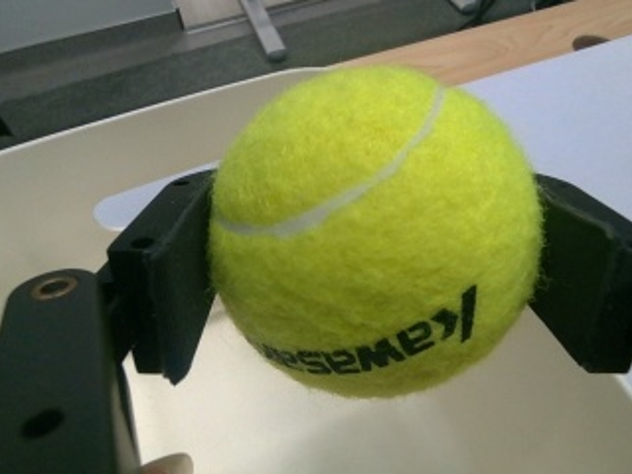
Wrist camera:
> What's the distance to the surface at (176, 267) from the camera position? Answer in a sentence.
The surface at (176, 267) lies at roughly 8 cm from the camera.
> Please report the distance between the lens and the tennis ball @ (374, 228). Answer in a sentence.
The distance from the camera to the tennis ball @ (374, 228) is 7 cm.
